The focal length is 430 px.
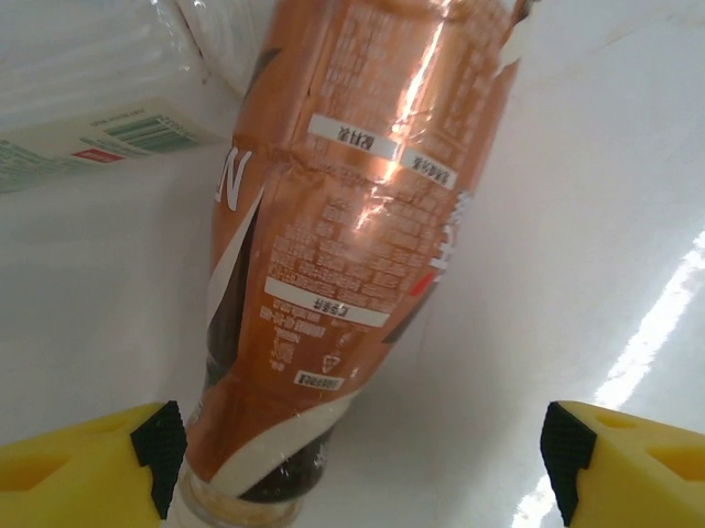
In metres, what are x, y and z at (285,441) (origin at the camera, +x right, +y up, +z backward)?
(-0.015, -0.040, -0.096)

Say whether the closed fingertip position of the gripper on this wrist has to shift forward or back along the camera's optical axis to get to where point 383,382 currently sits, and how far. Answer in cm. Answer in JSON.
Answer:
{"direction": "forward", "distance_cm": 3.8}

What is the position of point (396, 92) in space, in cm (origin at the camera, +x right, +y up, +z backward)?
(0.7, 2.9, -7.4)

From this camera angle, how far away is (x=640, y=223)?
0.127m

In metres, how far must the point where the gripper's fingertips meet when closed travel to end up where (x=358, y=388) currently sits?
0.010

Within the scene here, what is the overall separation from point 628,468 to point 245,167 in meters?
0.082

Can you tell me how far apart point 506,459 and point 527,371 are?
27mm

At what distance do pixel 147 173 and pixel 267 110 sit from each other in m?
0.078

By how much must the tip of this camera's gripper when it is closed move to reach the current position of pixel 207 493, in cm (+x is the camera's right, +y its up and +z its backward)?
(-3.5, -1.7, -0.4)

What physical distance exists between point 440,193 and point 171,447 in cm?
7.6

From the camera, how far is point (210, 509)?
98 millimetres

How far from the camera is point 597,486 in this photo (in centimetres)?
7.4

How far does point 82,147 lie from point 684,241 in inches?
6.46

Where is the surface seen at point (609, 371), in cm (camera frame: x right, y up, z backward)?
(7.5, -3.2, -12.6)

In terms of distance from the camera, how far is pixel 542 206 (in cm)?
13.0

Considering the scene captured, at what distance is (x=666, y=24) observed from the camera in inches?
5.08

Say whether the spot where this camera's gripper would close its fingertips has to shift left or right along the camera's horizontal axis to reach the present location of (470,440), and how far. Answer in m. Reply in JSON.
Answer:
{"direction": "right", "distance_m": 0.034}

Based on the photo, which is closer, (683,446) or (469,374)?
(683,446)

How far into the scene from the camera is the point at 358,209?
0.078m

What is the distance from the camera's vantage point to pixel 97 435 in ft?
0.247

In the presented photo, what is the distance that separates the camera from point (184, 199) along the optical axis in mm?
139

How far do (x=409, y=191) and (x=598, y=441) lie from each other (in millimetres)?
54

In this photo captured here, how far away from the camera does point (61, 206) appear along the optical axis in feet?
0.467

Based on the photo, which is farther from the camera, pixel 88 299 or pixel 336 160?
pixel 88 299
